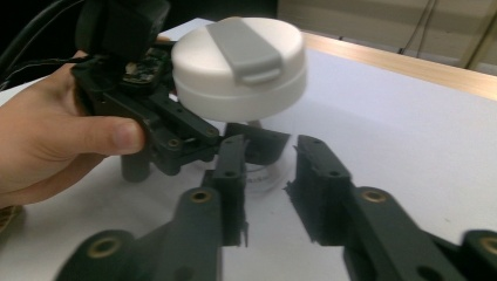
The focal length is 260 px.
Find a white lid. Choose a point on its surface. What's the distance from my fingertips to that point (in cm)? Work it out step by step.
Where the fingertips would meet: pixel (268, 155), depth ≈ 11.2 cm
White lid: pixel (230, 94), depth ≈ 12.9 cm
Forward = object depth − fingertip depth = 12.9 − 11.2 = 1.7 cm
Right of the fingertips ≈ -1.8 cm
Down from the fingertips ≈ -3.0 cm
Total distance = √(forward² + right² + down²) = √(1.7² + (-1.8)² + (-3.0)²) = 3.9 cm
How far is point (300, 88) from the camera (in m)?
0.14
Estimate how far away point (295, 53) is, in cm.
13.4
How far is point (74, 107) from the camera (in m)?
0.15
